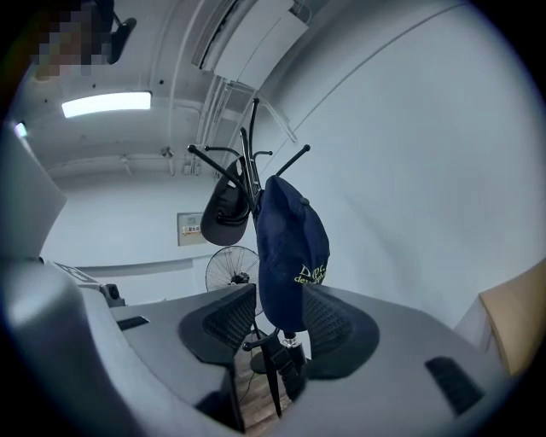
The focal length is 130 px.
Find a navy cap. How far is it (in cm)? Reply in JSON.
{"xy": [291, 234], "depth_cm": 17.1}
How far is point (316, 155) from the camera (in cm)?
85.3
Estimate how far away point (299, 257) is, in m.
0.16
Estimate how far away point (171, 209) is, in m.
1.97
